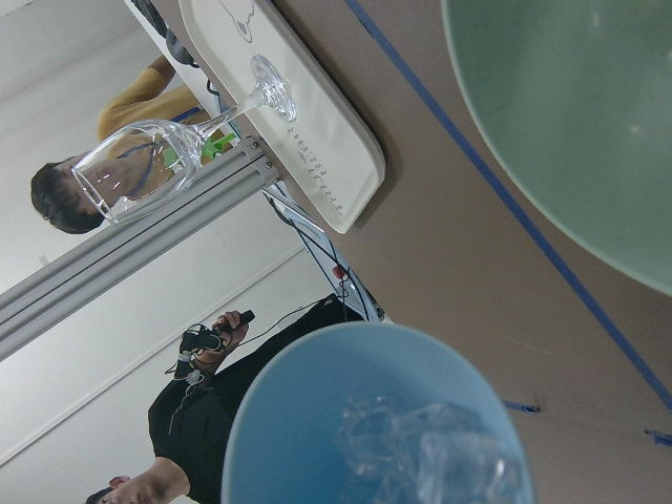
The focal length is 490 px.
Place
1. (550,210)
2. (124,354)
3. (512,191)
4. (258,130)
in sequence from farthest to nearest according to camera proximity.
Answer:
(124,354) > (258,130) > (512,191) > (550,210)

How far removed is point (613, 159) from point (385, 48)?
0.16 meters

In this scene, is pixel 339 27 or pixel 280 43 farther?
pixel 280 43

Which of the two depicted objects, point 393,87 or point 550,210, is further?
point 393,87

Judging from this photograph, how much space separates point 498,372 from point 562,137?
0.32 m

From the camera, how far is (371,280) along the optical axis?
24.23 inches

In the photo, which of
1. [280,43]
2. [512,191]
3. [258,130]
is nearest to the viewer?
[512,191]

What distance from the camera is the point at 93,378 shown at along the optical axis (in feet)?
7.17

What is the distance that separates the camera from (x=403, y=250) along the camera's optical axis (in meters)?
0.46

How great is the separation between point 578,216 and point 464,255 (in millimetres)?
200

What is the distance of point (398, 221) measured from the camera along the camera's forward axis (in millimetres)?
422

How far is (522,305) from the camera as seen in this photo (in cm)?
33.1

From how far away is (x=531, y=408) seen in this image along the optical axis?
429 millimetres

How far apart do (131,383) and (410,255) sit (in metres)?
2.10

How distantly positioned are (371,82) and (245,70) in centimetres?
24.4

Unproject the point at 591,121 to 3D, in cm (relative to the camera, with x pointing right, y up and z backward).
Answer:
(8.8, 4.6, -16.9)

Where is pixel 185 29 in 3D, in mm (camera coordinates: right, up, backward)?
(-192, 285, -618)

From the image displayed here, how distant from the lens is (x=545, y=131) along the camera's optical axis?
0.17 meters

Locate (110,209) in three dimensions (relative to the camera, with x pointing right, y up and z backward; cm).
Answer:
(-19.5, 3.9, -42.3)

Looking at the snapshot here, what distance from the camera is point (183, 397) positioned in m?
1.18

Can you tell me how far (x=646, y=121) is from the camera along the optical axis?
16.7 centimetres

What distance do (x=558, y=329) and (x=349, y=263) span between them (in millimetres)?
361

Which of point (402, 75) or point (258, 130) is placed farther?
point (258, 130)
